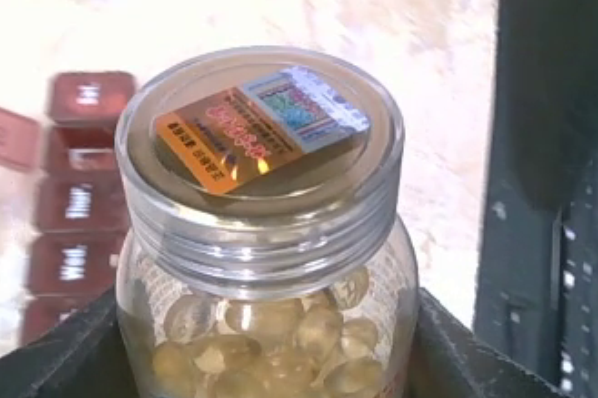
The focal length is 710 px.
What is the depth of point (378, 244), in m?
0.103
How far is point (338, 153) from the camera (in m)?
0.092
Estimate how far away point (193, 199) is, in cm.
8.9
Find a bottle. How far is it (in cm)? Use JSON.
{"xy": [268, 280], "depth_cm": 9.4}
